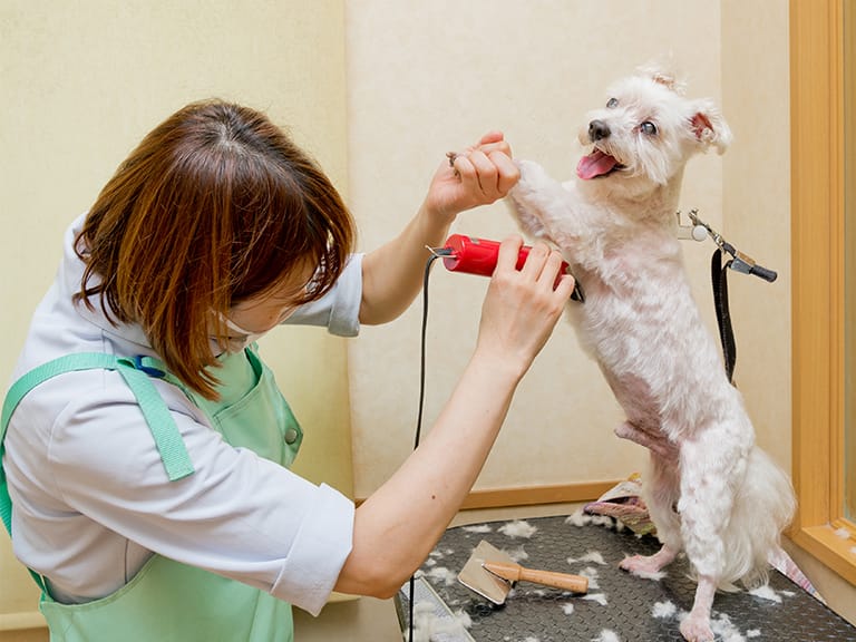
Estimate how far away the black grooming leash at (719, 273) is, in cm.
106.5
